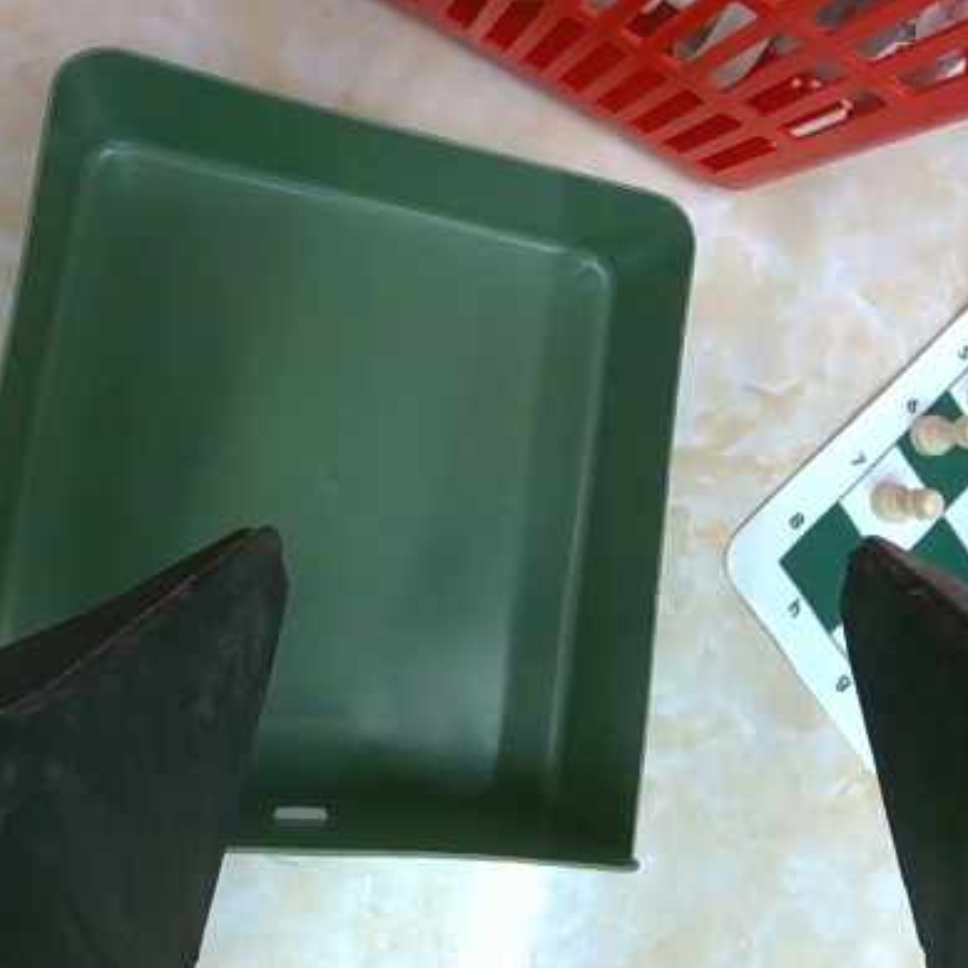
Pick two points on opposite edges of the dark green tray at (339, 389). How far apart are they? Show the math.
True size ≈ 20.1 cm
Opposite edges: (266, 850), (412, 133)
Size in pixels = √((412 − 266)² + (850 − 133)²) = 732 px
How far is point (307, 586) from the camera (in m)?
0.31
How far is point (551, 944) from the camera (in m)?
0.33
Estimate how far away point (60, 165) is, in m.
0.26
